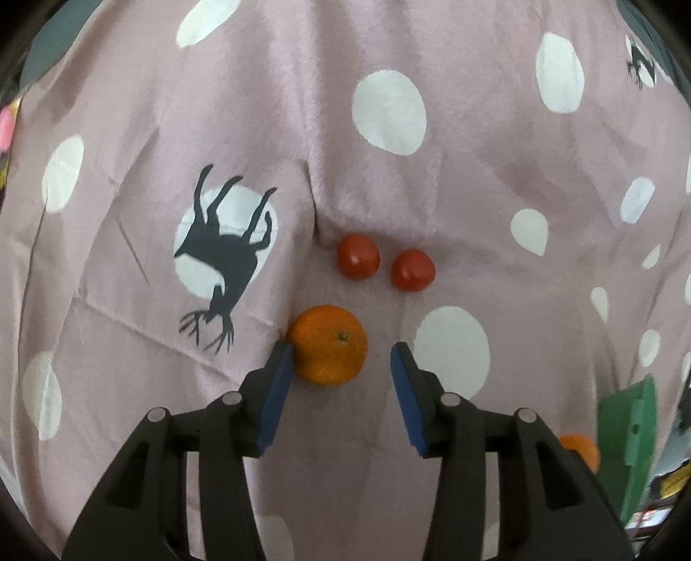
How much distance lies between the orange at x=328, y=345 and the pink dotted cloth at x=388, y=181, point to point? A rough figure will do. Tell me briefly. Somewhere around 111 mm.
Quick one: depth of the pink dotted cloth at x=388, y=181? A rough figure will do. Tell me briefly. The pink dotted cloth at x=388, y=181 sits about 163 mm away.
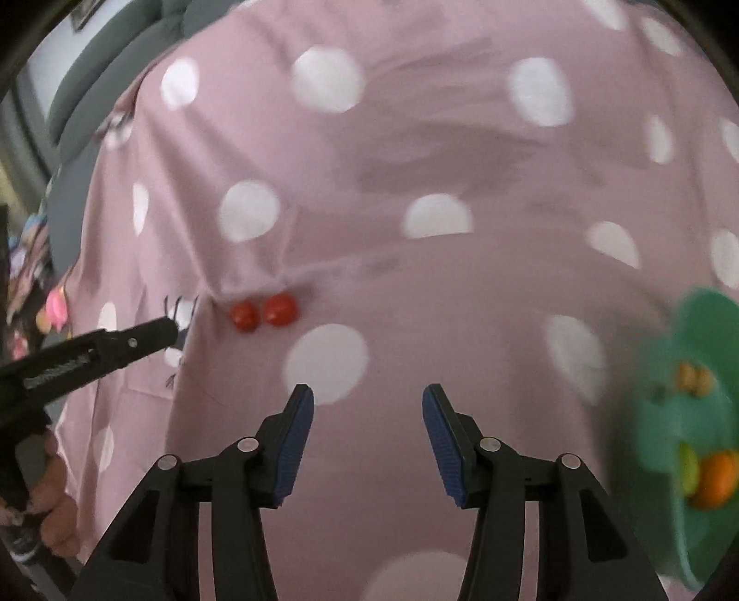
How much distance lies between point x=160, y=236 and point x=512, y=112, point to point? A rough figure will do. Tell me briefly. Somewhere around 367 mm.
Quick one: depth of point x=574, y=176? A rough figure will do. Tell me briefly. Point x=574, y=176 sits about 204 mm away.
